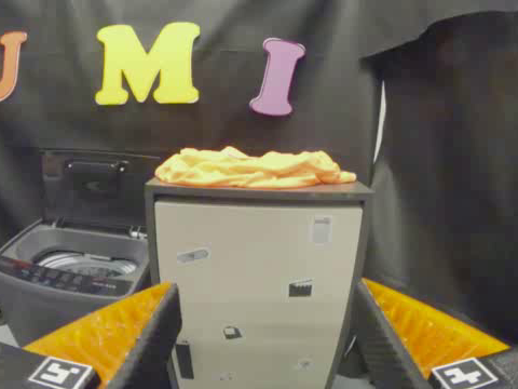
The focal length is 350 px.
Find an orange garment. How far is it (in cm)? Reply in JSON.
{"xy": [199, 166], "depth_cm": 60.6}
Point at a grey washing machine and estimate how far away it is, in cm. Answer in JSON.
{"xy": [87, 247], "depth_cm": 80.9}
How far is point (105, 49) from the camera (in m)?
1.048
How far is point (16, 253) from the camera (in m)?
0.625
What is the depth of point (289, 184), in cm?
59.6
